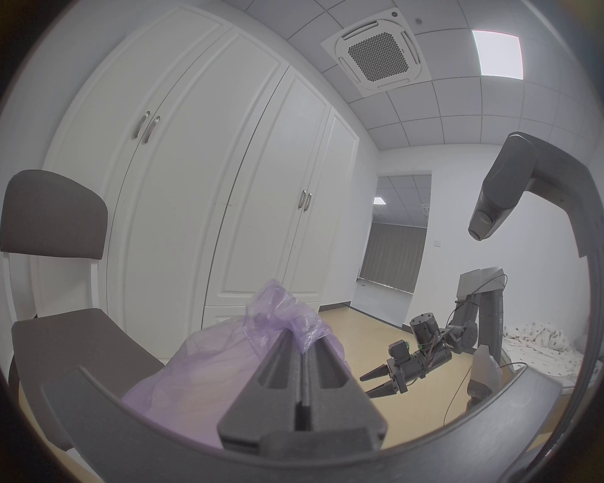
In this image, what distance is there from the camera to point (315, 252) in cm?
103.2

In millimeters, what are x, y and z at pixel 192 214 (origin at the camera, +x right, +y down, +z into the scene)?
(-409, -104, 536)

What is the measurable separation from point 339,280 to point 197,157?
2.24 metres

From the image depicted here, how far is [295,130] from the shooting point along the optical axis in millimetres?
773

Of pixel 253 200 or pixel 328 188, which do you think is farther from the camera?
pixel 328 188

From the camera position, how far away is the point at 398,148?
2.40m

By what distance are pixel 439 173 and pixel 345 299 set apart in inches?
98.10

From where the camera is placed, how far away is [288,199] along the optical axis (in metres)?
0.83

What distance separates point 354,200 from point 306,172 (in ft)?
5.28

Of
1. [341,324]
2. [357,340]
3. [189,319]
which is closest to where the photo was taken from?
[189,319]

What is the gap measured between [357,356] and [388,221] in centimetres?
518.2

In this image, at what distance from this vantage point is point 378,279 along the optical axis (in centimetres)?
443.6

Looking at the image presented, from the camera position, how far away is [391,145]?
7.893 ft

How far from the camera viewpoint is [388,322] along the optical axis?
83.99 inches

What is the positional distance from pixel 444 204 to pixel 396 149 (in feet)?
4.36

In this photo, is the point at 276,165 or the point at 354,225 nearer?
the point at 276,165

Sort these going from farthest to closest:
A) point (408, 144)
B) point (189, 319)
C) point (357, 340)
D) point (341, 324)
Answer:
point (408, 144) → point (341, 324) → point (357, 340) → point (189, 319)

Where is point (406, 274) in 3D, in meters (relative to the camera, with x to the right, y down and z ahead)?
(3.383, 1.055, 4.666)

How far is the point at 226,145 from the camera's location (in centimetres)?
57.0

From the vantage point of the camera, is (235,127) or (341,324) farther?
(341,324)

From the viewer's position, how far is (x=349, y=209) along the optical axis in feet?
7.23

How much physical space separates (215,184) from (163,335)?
66.5 cm

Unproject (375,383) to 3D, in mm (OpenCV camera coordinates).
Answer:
(515, 982, 851)
